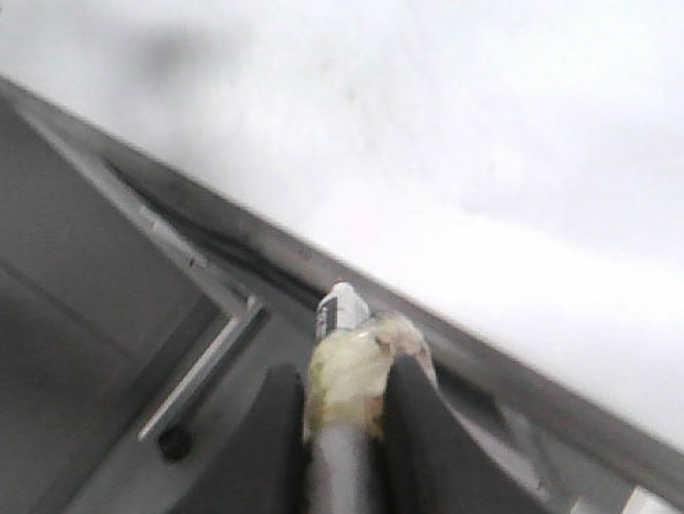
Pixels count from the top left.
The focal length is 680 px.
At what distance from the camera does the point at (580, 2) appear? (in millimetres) Looking through the camera, the point at (580, 2) is about 209 mm away.
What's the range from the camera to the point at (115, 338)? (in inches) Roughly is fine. Looking through the camera, the point at (115, 338) is about 50 in away.
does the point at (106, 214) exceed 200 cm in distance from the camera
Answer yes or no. no
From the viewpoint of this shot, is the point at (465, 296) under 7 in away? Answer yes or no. no
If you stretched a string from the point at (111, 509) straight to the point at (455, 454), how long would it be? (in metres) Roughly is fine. The distance of the point at (111, 509) from the point at (455, 454) is about 1.42 m.
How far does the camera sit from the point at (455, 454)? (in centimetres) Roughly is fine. The point at (455, 454) has a depth from the camera of 8 cm.
